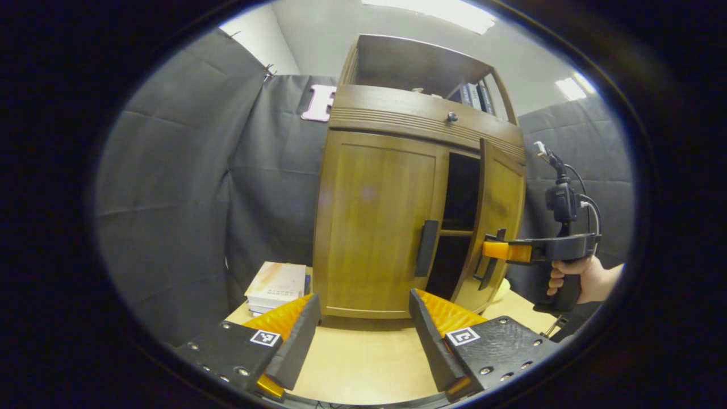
Judging by eye, the spot at column 300, row 322 is 0.091 meters from the camera.
From where the picture was taken, the spot at column 287, row 155 is about 0.977 meters away.
The spot at column 330, row 199 and the spot at column 380, row 244 sit about 0.127 meters from each other.
The straight-line distance between the spot at column 401, row 139 and the spot at column 300, row 322 is 0.324 meters.
Between the spot at column 263, row 128 and the spot at column 380, row 244, the object deeper in the scene is the spot at column 263, row 128.
The nearer to the camera, of the spot at column 277, row 128 and the spot at column 401, row 139, is the spot at column 401, row 139.
The camera depth at the spot at column 330, row 199 is 0.306 meters.
A string stretched from the spot at column 263, row 128 to the spot at column 277, row 128 would measure 0.097 meters.
